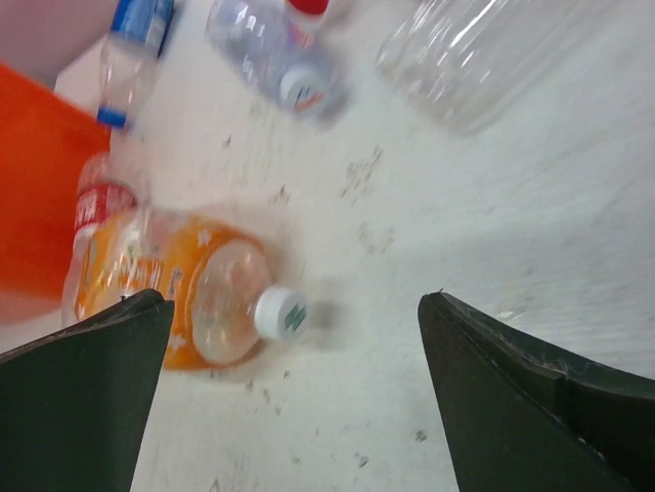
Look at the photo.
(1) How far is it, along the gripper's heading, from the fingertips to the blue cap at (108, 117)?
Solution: 34.8 centimeters or so.
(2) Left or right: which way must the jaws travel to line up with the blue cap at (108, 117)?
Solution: Left for the blue cap at (108, 117).
